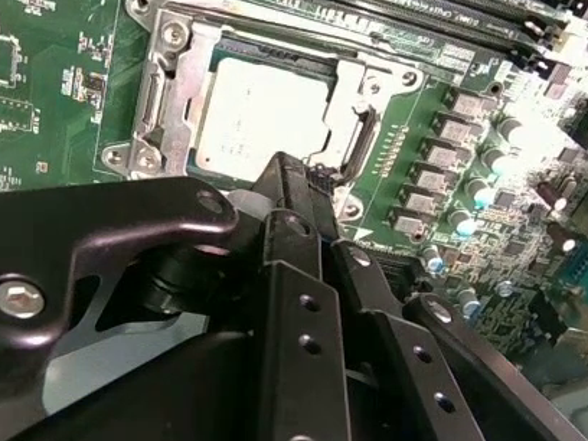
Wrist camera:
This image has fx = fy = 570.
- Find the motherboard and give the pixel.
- [7, 36]
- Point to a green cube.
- No green cube visible.
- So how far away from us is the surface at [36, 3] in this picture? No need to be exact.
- 176 mm.
